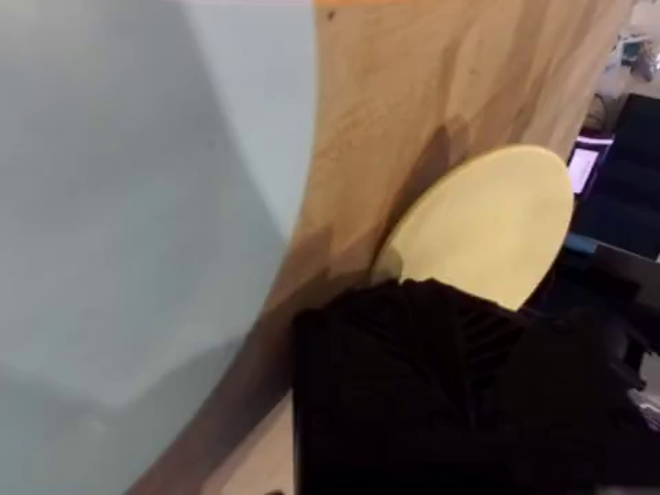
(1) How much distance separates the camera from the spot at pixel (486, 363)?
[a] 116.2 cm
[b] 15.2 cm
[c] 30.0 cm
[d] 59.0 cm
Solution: [b]
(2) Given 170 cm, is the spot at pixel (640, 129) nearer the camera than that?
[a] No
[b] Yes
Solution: [a]
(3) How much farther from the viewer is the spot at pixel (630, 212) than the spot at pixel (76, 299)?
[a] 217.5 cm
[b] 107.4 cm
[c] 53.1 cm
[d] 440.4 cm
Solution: [a]
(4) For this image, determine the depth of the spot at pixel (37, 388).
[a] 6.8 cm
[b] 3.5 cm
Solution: [a]
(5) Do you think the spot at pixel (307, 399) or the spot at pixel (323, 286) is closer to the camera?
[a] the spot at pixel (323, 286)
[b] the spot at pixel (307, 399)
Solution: [b]
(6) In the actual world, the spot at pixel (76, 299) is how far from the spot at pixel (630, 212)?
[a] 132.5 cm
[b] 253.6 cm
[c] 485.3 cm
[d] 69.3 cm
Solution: [b]
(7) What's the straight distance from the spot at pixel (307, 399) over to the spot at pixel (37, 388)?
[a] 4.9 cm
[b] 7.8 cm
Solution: [b]
